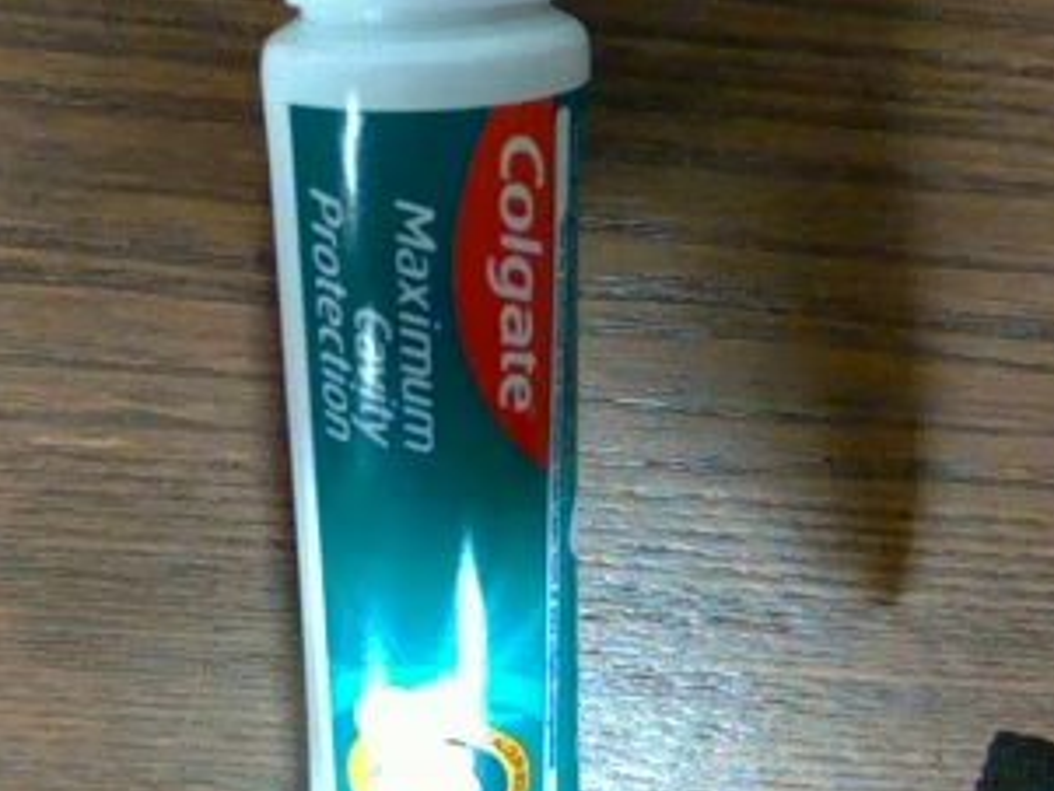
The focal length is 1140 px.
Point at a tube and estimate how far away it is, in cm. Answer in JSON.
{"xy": [432, 61], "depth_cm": 6.9}
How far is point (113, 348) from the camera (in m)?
0.099
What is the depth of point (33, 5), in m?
0.089
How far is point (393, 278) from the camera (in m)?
0.074
